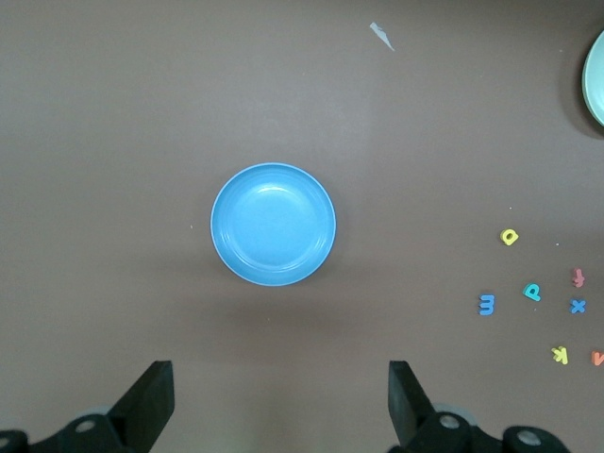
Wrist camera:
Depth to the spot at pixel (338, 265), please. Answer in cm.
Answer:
Around 62.1 cm.
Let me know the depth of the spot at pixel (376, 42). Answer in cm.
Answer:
Around 57.4 cm.
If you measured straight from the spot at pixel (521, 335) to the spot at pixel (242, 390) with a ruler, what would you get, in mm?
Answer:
Around 513 mm.
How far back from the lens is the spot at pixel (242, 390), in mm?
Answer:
Around 644 mm.
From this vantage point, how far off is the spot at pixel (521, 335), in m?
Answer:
Around 0.659 m.
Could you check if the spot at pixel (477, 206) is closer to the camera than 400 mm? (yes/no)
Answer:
No.
